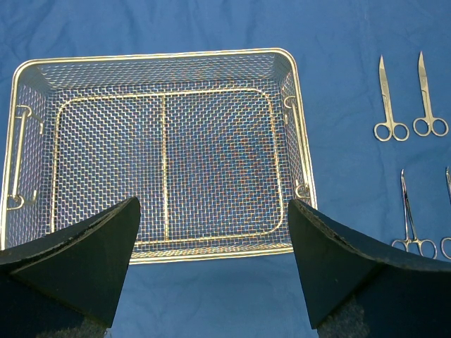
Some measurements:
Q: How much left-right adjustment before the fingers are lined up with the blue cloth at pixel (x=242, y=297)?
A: right: 2.7 cm
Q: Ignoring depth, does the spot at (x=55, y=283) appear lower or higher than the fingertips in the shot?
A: lower
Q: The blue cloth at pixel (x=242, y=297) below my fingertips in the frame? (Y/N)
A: Y
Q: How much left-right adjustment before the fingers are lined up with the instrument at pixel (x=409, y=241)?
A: right: 25.2 cm
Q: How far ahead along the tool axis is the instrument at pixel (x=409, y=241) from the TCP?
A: approx. 8.3 cm
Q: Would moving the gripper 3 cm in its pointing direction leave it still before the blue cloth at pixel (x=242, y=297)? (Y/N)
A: N
